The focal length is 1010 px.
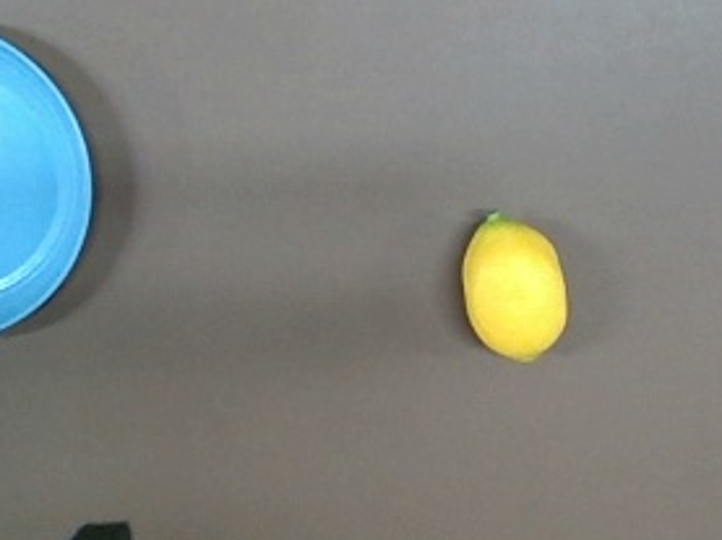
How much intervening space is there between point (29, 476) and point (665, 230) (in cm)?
43.9

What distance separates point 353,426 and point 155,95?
24.3 centimetres

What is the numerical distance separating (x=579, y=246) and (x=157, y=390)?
0.285 metres

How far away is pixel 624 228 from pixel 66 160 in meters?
0.345

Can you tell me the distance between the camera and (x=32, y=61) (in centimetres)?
63.7

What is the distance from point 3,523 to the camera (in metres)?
0.712

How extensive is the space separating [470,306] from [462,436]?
110 millimetres

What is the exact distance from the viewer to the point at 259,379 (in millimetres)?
669

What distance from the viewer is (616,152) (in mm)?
608

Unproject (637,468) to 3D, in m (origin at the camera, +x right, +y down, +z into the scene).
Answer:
(0.179, 0.128, 0.652)

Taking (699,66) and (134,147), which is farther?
(134,147)

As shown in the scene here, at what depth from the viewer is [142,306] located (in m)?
0.668

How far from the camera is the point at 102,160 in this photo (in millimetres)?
649

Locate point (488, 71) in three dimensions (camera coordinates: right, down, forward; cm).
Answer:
(7.8, -12.1, 60.7)

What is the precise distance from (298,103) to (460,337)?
179 mm

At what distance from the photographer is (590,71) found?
1.965ft

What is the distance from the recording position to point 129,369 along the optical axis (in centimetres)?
67.8

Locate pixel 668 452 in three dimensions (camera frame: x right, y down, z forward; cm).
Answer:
(19.9, 11.8, 64.7)

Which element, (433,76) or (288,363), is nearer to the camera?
(433,76)

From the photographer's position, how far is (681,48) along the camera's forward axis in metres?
0.589
